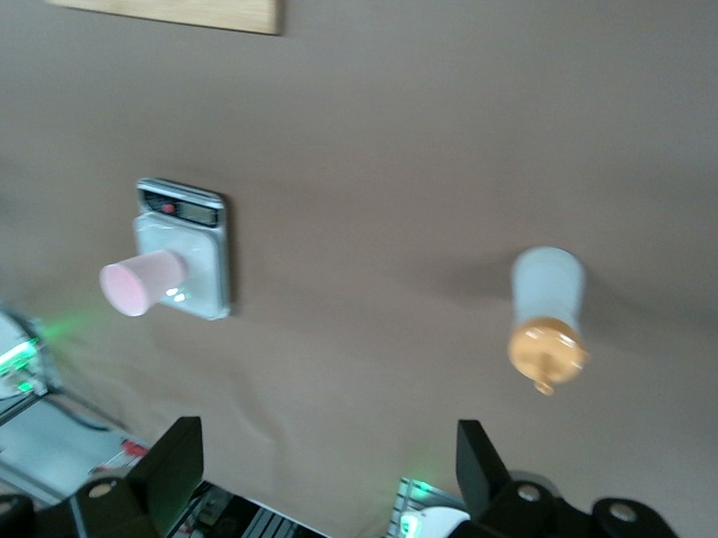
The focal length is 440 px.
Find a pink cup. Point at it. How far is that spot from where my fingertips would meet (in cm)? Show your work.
Where the fingertips would meet: pixel (333, 428), depth ≈ 16.4 cm
Pink cup: pixel (136, 283), depth ≈ 55.6 cm
Forward = object depth - fingertip depth = 55.6 - 16.4 = 39.2 cm
Right of the fingertips ≈ -28.0 cm
Down from the fingertips ≈ -4.4 cm
Distance = √(forward² + right² + down²) = √(39.2² + (-28.0)² + (-4.4)²) = 48.4 cm
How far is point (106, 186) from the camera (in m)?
0.676
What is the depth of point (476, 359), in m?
0.559
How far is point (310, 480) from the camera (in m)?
0.805
